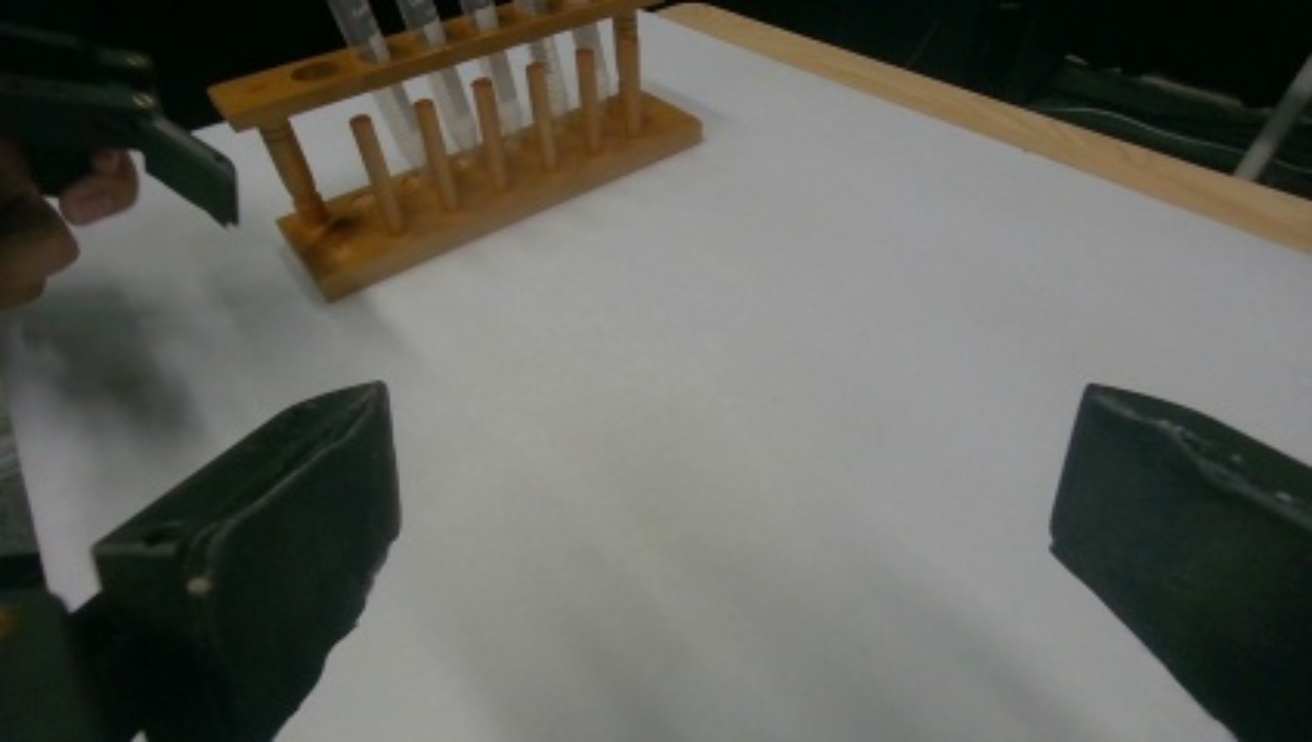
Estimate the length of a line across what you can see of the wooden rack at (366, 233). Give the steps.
Real size ≈ 20.7 cm
Edges: (286, 188), (638, 41)
Apparent size = √((638 − 286)² + (188 − 41)²) = 381 px
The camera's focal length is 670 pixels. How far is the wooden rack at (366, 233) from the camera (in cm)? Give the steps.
Depth = focal length × real size ÷ apparent size = 670 × 20.7 ÷ 381 = 36.4 cm
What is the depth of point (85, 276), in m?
0.345
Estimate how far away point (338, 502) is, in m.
0.071
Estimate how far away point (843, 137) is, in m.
0.420
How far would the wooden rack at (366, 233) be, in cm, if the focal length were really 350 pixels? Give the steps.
Depth = focal length × real size ÷ apparent size = 350 × 20.7 ÷ 381 = 19.0 cm
